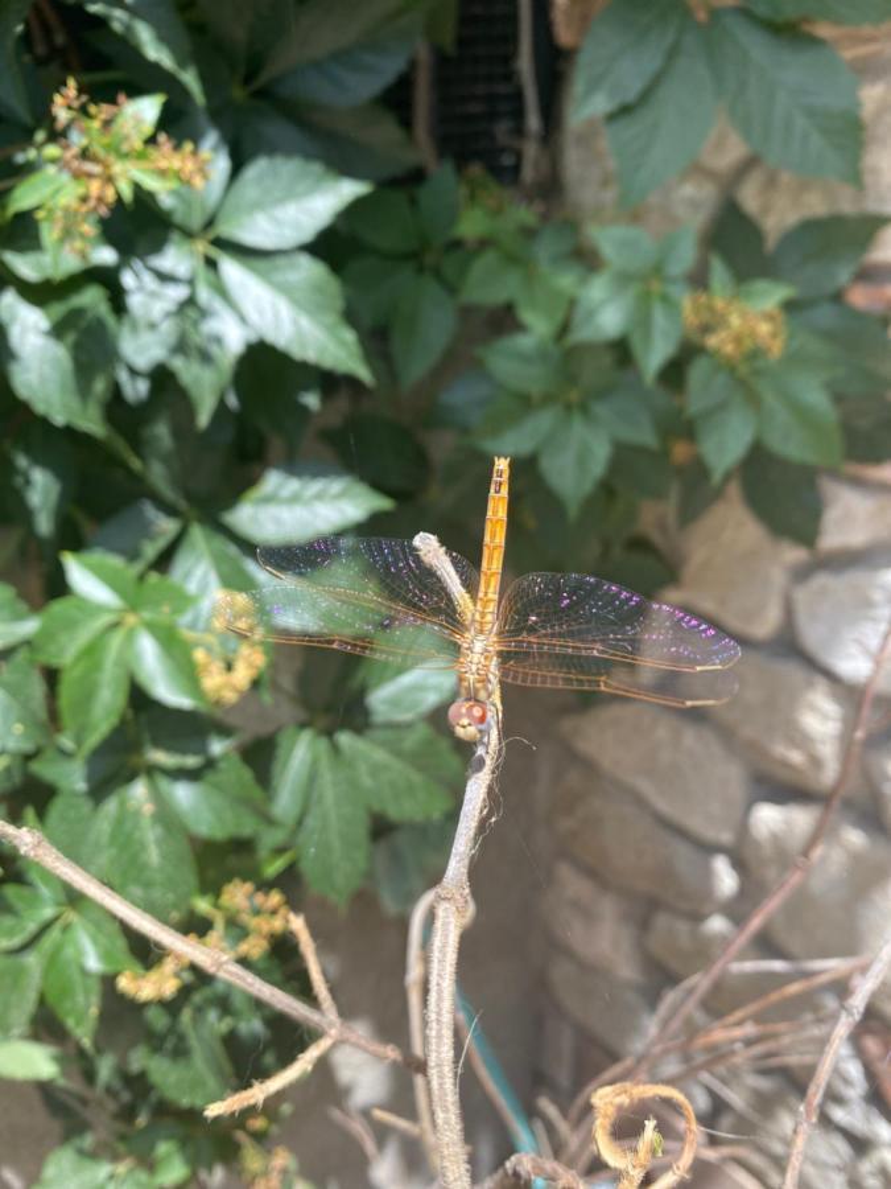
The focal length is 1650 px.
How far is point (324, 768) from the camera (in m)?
0.617
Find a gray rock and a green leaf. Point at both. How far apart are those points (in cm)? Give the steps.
Gray rock: pixel (639, 848), depth ≈ 85.2 cm
Green leaf: pixel (665, 119), depth ≈ 67.1 cm
Offset across the image ≈ 32.5 cm
Depth offset = 85.2 - 67.1 = 18.1 cm
Distance = sqrt(offset across the image^2 + depth offset^2) = sqrt(32.5^2 + 18.1^2) = 37.2 cm
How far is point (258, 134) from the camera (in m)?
0.628
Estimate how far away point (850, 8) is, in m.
0.647
